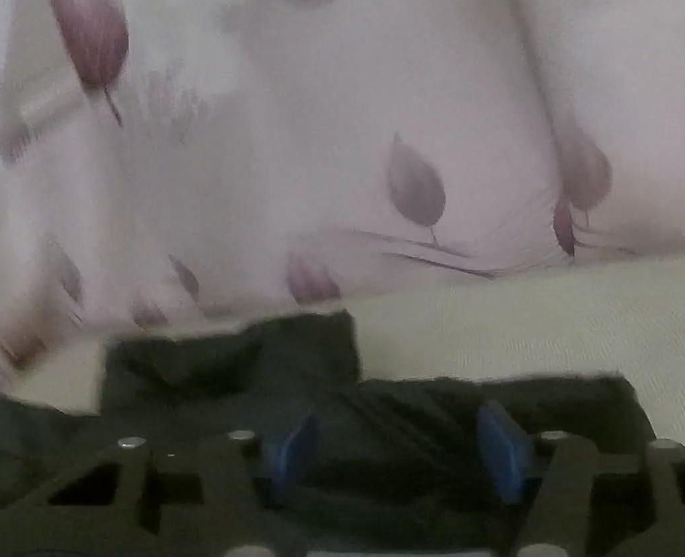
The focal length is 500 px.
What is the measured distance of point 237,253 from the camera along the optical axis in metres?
0.521

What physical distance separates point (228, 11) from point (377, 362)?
336 mm

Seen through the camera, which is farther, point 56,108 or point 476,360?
point 56,108

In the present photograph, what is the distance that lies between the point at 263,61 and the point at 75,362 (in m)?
0.490

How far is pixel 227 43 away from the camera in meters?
0.406

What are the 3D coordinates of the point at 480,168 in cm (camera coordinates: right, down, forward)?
(11.9, -9.7, 41.9)

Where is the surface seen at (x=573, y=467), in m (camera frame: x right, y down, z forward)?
(0.039, 0.033, 0.075)

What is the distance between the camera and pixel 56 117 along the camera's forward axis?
0.510 meters

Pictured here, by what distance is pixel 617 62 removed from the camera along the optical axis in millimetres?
313

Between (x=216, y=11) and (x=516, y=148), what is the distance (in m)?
0.293

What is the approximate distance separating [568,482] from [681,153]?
1.296ft

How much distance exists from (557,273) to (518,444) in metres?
0.385

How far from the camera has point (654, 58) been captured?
0.306 meters

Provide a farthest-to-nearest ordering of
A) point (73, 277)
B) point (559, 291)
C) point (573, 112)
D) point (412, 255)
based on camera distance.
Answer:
point (73, 277) → point (412, 255) → point (559, 291) → point (573, 112)

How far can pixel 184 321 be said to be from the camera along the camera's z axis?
599mm

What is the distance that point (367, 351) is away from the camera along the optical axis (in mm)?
434

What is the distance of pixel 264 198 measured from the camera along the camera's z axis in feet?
1.584

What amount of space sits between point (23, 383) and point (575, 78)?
79.5 cm

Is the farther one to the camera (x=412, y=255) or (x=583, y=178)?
(x=412, y=255)

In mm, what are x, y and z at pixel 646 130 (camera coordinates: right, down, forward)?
(243, -124, 337)

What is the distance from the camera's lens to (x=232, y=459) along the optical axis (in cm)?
8.3

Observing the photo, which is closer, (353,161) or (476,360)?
(476,360)

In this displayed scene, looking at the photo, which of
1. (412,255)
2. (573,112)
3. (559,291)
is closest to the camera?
(573,112)
